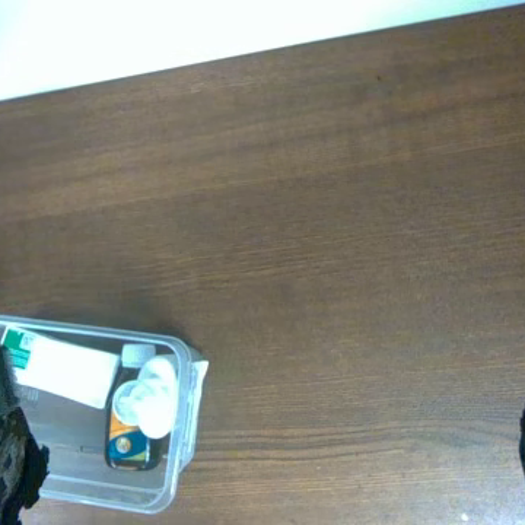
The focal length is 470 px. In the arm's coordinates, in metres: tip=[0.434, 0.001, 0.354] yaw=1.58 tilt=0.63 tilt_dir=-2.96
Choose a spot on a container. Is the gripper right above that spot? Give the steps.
Container: at (67, 423)
Going straight down, the gripper lands at: (304, 370)
Error right in the picture ≈ -0.237 m
Error up in the picture ≈ -0.055 m
Picture right, in the arm's axes = (cos(yaw), sin(yaw)) = (cos(1.58), sin(1.58)) = (-0.009, 1.000)
Picture up, in the arm's axes = (-sin(yaw), cos(yaw)) = (-1.000, -0.009)
Move = error right × picture right + error up × picture up = -0.237 × (-0.009, 1.000) + (-0.055) × (-1.000, -0.009) = (0.057, -0.237) m
New position = tip + move = (0.434, 0.001) + (0.057, -0.237) = (0.491, -0.236) m
Length of the move = √(0.057² + (-0.237)²) = 0.244 m
Lined up (within 0.02 m)? 0.244 ≥ 0.02, so no
